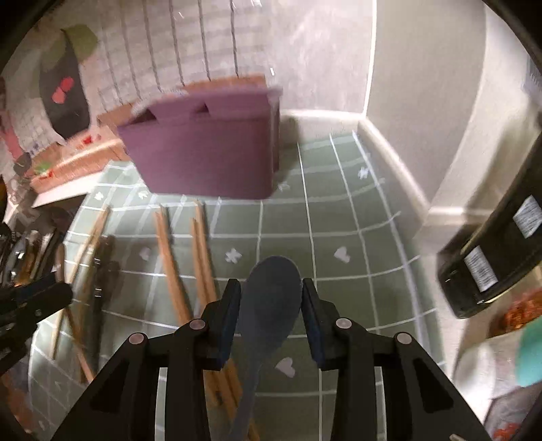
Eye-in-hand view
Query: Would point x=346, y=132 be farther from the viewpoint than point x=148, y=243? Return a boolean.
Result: true
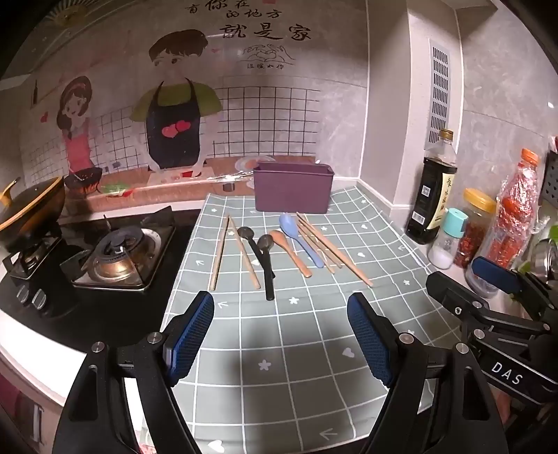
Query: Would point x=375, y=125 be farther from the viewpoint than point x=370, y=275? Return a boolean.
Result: true
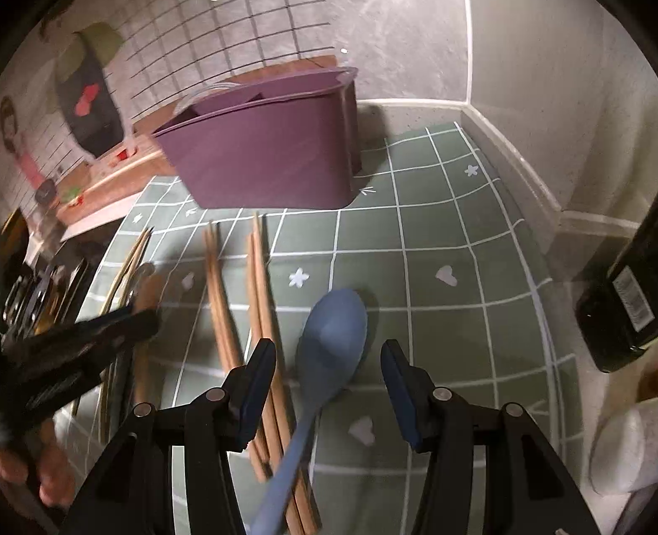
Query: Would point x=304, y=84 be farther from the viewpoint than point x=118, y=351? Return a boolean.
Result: true
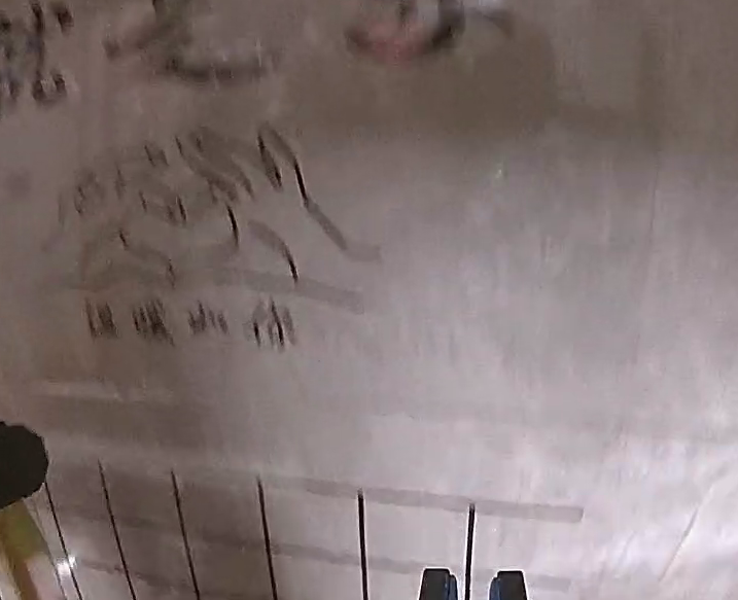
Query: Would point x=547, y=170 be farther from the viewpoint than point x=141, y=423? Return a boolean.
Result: false
